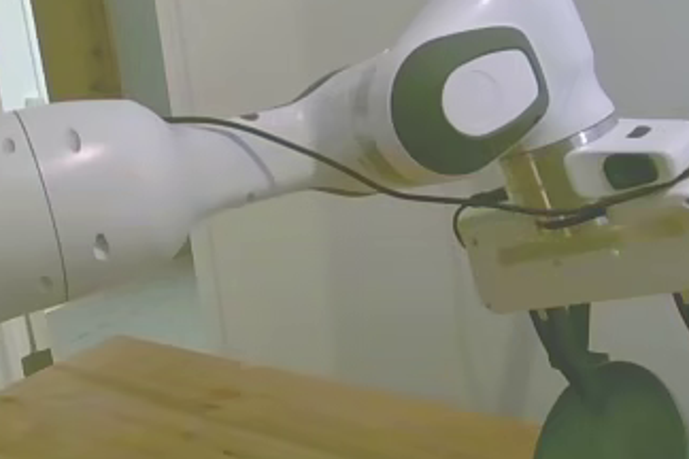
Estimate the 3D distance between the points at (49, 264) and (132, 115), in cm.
9.2
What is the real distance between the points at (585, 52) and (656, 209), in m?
0.112
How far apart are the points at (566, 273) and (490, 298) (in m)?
0.071
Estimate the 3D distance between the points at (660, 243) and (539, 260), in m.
0.088
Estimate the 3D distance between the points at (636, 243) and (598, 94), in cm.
10.3
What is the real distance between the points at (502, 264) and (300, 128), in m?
0.188
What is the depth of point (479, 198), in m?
0.645
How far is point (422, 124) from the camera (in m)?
0.501
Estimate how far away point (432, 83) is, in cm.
49.7
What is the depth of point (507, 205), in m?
0.631
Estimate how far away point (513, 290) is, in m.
0.641
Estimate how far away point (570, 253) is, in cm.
59.6
